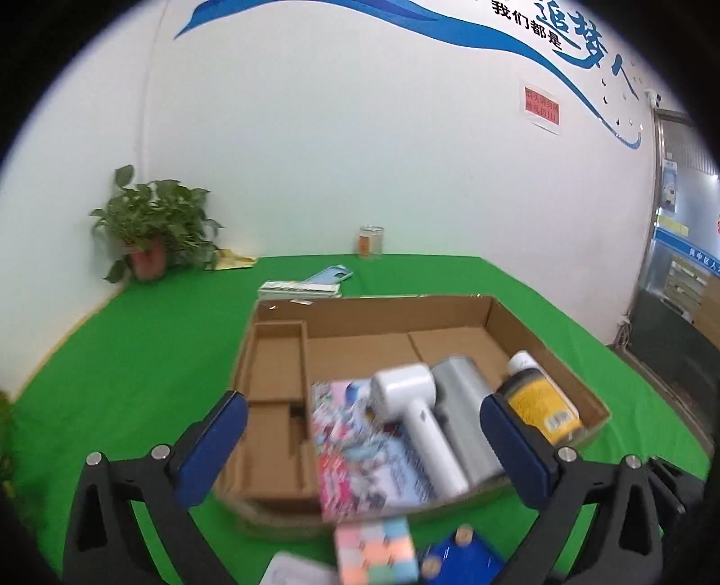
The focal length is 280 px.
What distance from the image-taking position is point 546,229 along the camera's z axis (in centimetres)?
105.8

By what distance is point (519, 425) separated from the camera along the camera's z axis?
77 mm

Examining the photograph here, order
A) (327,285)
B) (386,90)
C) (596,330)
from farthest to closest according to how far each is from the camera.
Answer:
1. (596,330)
2. (386,90)
3. (327,285)

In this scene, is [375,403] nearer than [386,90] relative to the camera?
Yes

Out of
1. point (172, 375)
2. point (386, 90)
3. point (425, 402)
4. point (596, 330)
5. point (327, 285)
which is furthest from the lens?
point (596, 330)

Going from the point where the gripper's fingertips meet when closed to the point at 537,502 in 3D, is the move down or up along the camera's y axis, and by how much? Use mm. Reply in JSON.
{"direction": "down", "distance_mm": 22}

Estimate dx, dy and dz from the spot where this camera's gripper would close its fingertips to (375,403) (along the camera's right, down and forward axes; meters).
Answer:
(0.015, 0.063, 0.150)

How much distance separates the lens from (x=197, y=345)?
1.446 ft

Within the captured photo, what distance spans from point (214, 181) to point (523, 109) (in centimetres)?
123.1

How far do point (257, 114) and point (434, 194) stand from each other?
0.69m

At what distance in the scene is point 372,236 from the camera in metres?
0.88

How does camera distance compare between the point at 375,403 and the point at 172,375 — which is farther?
the point at 172,375

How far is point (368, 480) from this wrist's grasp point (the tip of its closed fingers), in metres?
0.15

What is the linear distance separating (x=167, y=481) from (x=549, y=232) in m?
1.46

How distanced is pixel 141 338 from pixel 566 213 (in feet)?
5.53

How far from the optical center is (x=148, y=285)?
2.218 ft

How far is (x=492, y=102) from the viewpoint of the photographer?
2.499ft

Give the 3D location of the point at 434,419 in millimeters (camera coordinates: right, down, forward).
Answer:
(70, 104, 245)

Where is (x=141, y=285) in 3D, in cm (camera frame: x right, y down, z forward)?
(-69.7, -7.7, 67.3)

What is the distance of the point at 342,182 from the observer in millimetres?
856

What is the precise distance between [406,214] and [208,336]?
764mm

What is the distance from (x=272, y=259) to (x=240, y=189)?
0.27 m

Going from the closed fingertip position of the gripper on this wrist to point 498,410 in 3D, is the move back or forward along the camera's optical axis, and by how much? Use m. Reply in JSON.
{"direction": "back", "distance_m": 0.042}

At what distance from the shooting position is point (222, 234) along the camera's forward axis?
85.2cm

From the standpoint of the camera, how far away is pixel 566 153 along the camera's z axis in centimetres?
88.0

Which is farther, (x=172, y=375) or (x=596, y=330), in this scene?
(x=596, y=330)

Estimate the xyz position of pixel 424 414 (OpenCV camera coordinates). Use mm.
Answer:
(60, 99, 246)
